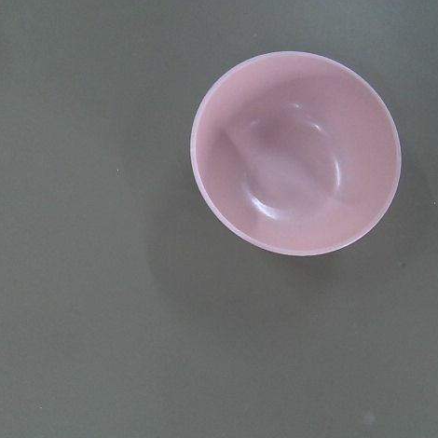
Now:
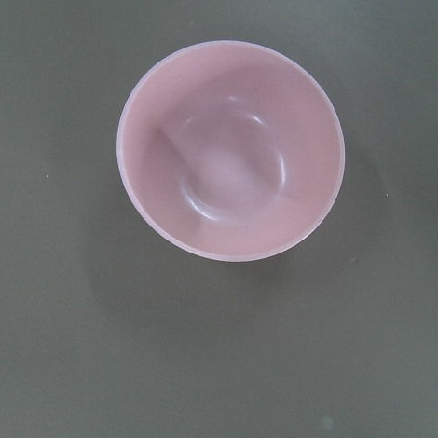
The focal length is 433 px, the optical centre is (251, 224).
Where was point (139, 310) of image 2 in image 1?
[197, 298]
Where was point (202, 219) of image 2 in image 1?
[261, 215]
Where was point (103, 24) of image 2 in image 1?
[176, 33]
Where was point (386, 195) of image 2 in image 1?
[434, 203]
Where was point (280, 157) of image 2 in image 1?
[335, 162]
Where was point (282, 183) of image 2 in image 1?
[336, 186]
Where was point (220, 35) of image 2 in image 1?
[282, 46]
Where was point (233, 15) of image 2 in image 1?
[295, 28]
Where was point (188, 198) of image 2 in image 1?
[249, 196]
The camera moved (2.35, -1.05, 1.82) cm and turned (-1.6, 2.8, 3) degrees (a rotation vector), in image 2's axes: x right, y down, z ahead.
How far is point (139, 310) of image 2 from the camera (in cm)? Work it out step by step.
Same point in image 1: (197, 298)
Lens distortion: small
Corrected for the turn = (197, 298) rotated by (1.6, -2.8, -3) degrees = (179, 289)
Disparity in x = 179 - 139 = 40 px
Pixels from centre = 179 - 251 = -72 px
Depth = (focal length * move right - pixels from centre * move ahead) / disparity = (433 * 2.35 - (-72) * 1.82) / 40 = (1017.55 - (-131.04)) / 40 = 1148.59 / 40 = 28.7 cm
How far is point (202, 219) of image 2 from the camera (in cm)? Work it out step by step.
Same point in image 1: (261, 215)
Lens distortion: small
Corrected for the turn = (261, 215) rotated by (1.6, -2.8, -3) degrees = (239, 203)
Disparity in x = 239 - 202 = 37 px
Pixels from centre = 239 - 251 = -12 px
Depth = (focal length * move right - pixels from centre * move ahead) / disparity = (433 * 2.35 - (-12) * 1.82) / 37 = (1017.55 - (-21.84)) / 37 = 1039.39 / 37 = 28.1 cm
